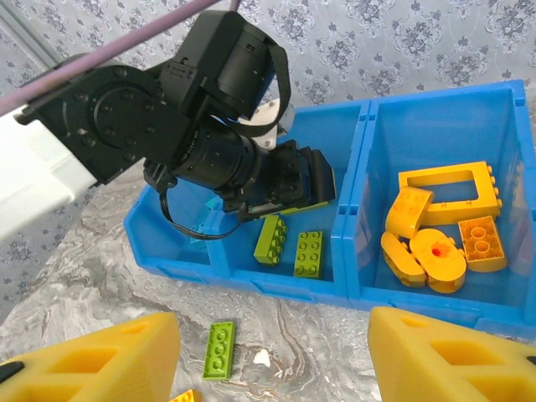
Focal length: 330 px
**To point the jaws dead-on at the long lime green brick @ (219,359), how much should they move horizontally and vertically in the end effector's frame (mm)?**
59 millimetres left / 256 millimetres down

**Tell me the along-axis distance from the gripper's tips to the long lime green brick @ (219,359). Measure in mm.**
195 millimetres

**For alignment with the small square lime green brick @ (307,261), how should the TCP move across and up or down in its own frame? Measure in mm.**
47 millimetres right / 166 millimetres down

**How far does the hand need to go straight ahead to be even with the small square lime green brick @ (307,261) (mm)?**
262 millimetres

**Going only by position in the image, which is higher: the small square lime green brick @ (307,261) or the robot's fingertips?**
the small square lime green brick @ (307,261)

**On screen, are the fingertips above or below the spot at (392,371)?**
above

